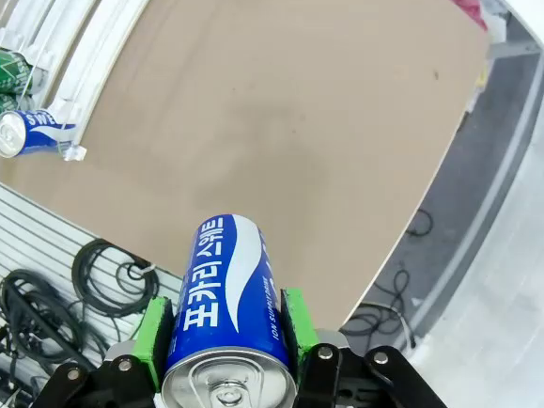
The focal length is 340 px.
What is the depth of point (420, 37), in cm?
41.4
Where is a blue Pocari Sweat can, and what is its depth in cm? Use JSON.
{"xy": [227, 384], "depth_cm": 11.0}
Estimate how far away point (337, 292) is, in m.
0.523
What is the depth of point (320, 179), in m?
0.472
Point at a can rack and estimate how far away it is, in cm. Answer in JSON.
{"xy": [46, 23], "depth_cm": 38.2}
